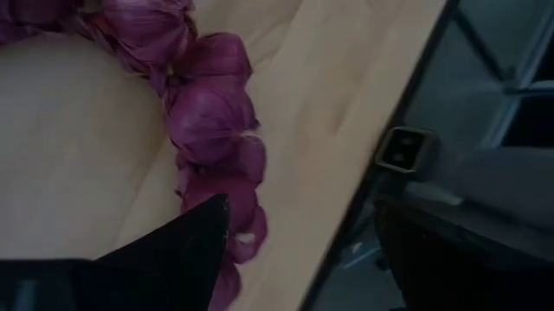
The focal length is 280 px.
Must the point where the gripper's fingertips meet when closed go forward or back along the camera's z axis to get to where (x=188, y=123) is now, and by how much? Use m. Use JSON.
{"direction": "forward", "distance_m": 0.039}

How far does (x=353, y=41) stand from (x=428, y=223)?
0.230 metres

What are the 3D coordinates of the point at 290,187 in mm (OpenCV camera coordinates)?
(11, 28, 268)

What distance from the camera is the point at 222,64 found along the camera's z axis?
163 mm

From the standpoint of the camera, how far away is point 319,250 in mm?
302

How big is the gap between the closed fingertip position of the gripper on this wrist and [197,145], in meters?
0.077

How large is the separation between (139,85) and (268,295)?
22.7 cm

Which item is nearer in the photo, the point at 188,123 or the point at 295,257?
the point at 188,123

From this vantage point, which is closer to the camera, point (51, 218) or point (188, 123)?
point (188, 123)

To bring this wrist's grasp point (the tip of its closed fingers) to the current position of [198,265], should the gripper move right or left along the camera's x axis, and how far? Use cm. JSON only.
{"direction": "left", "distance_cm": 3.1}

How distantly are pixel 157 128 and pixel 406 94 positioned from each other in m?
0.260

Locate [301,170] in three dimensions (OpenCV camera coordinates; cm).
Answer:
(2.2, 1.2, 27.0)

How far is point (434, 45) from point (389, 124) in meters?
0.110

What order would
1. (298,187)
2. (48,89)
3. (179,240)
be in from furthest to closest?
(298,187), (48,89), (179,240)

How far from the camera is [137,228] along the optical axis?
21.2 cm

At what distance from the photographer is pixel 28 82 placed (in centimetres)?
16.6

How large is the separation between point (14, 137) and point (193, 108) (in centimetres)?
11.7

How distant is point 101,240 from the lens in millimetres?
202

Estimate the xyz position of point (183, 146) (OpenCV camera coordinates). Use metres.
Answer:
(-0.053, -0.006, 0.155)

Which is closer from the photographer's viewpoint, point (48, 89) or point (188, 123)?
point (188, 123)

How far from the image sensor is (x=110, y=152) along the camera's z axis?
193 millimetres

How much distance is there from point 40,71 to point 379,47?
0.277 meters

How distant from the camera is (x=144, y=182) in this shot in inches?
8.16

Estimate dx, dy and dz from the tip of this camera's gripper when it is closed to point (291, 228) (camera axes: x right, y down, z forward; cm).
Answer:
(0.2, 5.1, 16.9)

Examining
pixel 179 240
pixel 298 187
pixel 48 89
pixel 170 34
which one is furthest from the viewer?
pixel 298 187

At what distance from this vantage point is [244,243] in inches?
6.95

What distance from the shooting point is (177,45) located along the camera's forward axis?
0.498 feet
